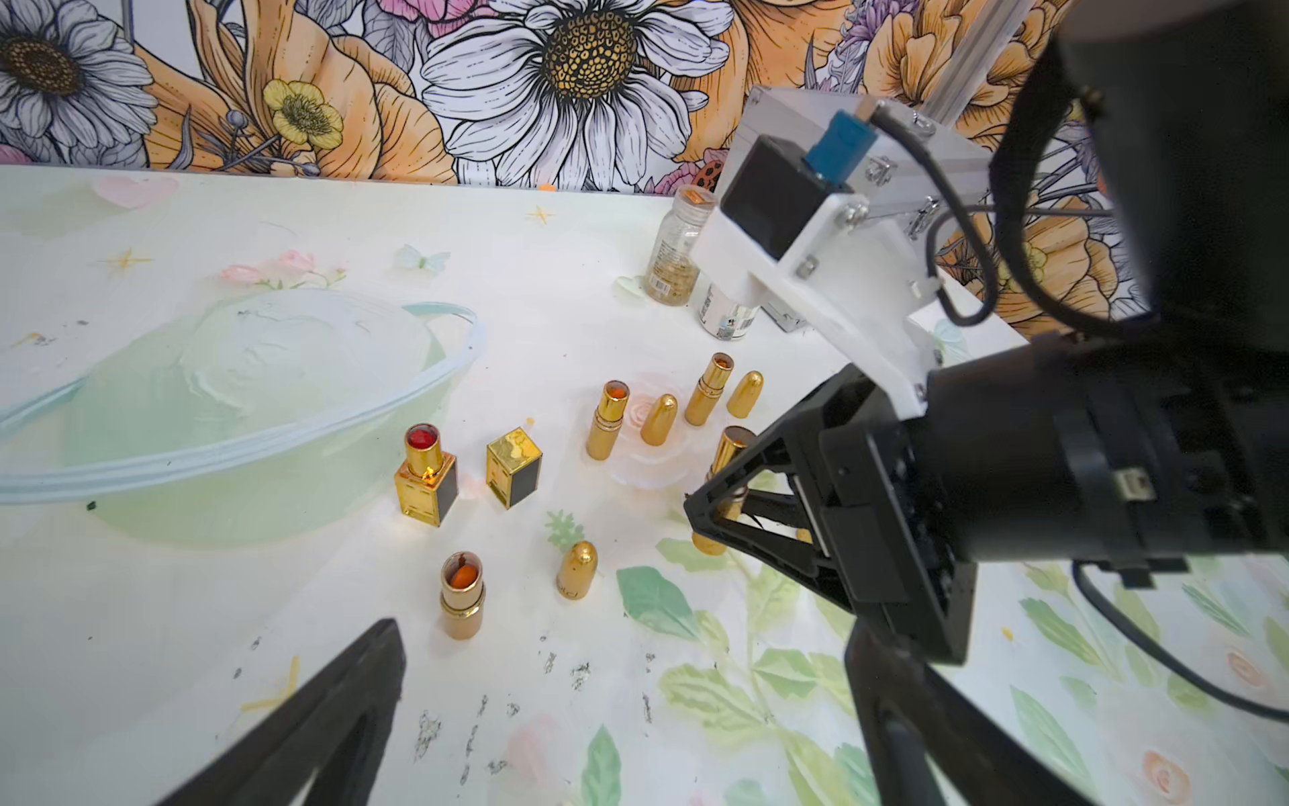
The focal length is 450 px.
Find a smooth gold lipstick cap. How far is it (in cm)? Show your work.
Position in the image: (655, 429)
Edge pixels: (648, 444), (672, 395)
Size in the image = sqrt((672 - 648)^2 + (444 - 395)^2) = 55 px
Physical size ≈ 4.1 cm
Depth = focal length * physical size / size in the image = 450 * 4.1 / 55 = 33.5 cm
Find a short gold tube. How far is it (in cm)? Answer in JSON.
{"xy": [606, 424], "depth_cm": 28.8}
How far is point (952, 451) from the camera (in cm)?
12.3
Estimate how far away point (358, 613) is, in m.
0.222
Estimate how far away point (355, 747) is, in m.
0.080
